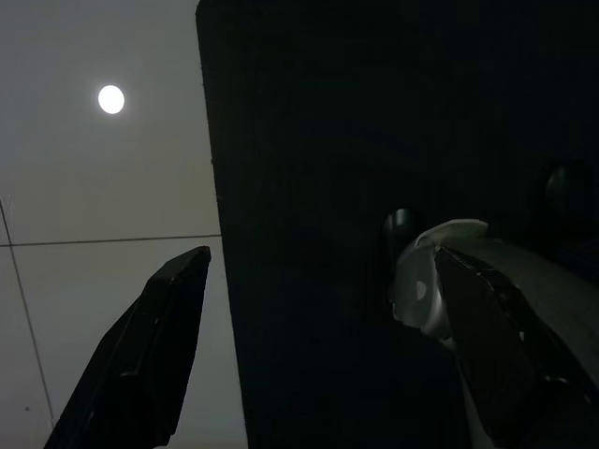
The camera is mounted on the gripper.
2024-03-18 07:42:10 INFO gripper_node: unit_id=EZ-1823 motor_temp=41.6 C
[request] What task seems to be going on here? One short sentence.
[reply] No clear task is visible; the open gripper isn't clearly holding anything.
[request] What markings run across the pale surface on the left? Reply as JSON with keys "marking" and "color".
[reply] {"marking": "thin straight lines like tile seams", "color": "dark"}
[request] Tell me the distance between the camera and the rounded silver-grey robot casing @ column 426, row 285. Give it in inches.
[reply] ~11.5 in
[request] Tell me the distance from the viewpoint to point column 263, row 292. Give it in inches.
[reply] ~25.6 in
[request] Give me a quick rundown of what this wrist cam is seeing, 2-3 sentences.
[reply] It's a dim view with a pale tiled surface on the left, showing thin dark seams and one bright round reflection. A very dark, nearly black area fills most of the rest, with a rounded grey-white object at the lower right. Two black gripper fingers come in from the bottom, one at the left and one at the right.
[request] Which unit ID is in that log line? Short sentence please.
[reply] The unit ID is EZ-1823.
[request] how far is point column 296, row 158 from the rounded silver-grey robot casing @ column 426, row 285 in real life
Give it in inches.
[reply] ~14.6 in
